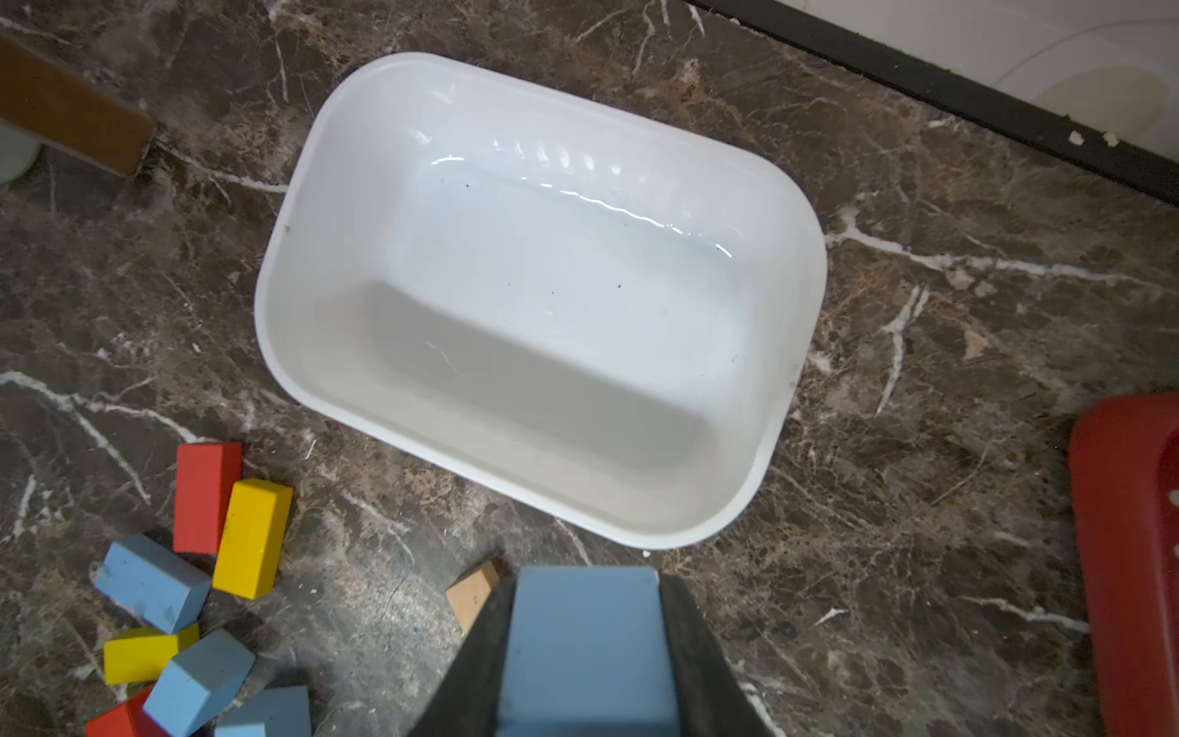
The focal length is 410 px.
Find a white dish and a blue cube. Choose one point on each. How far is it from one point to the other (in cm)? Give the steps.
White dish: at (542, 280), depth ≈ 24.5 cm
Blue cube: at (145, 577), depth ≈ 24.7 cm
Difference in the image plane ≈ 29.0 cm
Depth difference = 24.7 - 24.5 = 0.2 cm
Distance = √(difference in the image plane² + depth difference²) = √(29.0² + 0.2²) = 29.0 cm
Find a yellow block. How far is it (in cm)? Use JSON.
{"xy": [260, 500], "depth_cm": 24.4}
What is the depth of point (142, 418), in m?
0.27
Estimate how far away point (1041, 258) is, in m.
0.22
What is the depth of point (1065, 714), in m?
0.21
